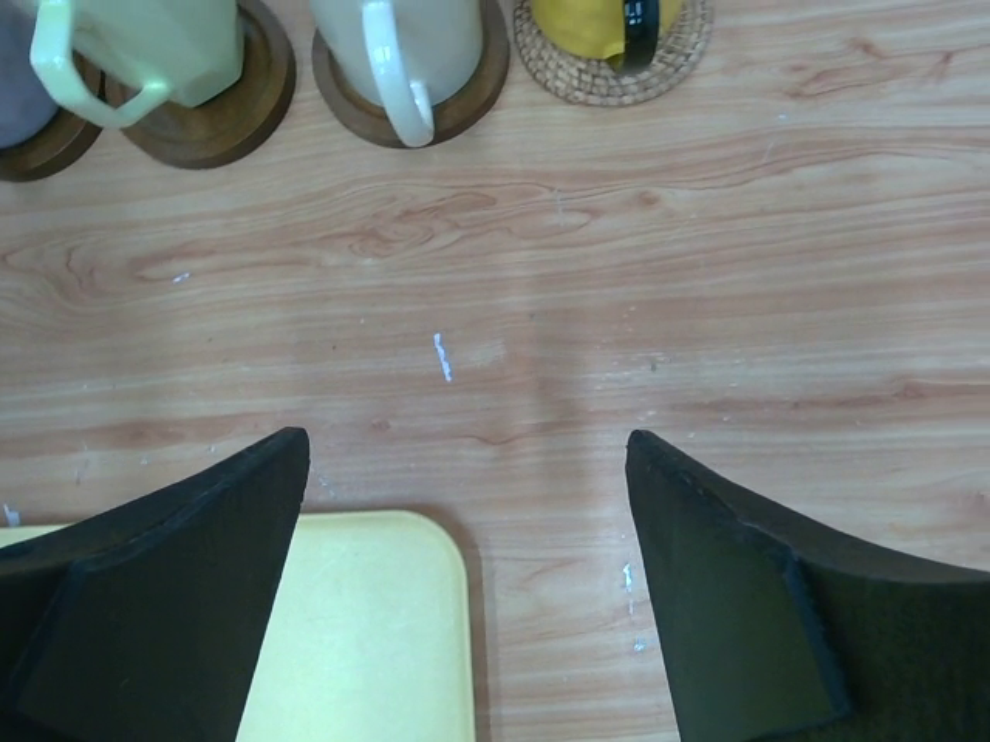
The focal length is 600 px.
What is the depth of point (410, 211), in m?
0.327
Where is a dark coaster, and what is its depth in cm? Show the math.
Position in the image: (211, 135)
Edges: (169, 164), (285, 33)
Span in the image = √((285 - 169)² + (164 - 33)²) = 175 px
True span ≈ 9.9 cm
Distance = focal length × true span / span in the image = 600 × 9.9 / 175 = 33.9 cm
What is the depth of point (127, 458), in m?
0.324
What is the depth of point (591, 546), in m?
0.295
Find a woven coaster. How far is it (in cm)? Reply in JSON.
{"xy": [576, 78], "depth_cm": 32.3}
